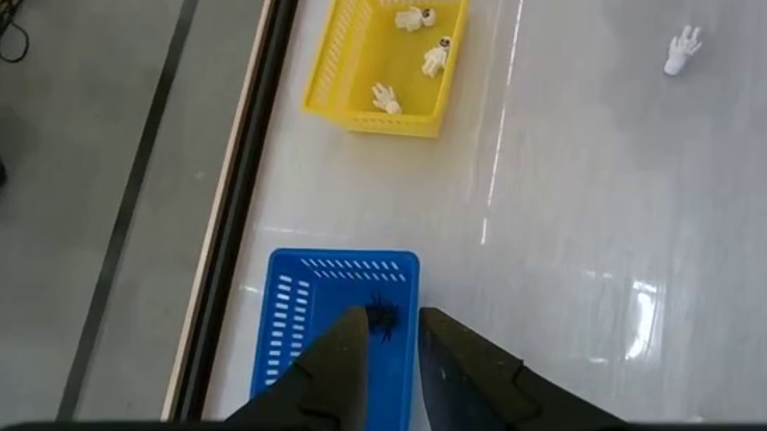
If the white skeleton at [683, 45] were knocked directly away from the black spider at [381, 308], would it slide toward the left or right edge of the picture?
Right.
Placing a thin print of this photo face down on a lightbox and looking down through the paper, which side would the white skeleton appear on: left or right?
Left.
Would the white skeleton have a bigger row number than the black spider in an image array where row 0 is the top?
No.
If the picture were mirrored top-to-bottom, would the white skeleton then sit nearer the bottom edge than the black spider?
Yes.
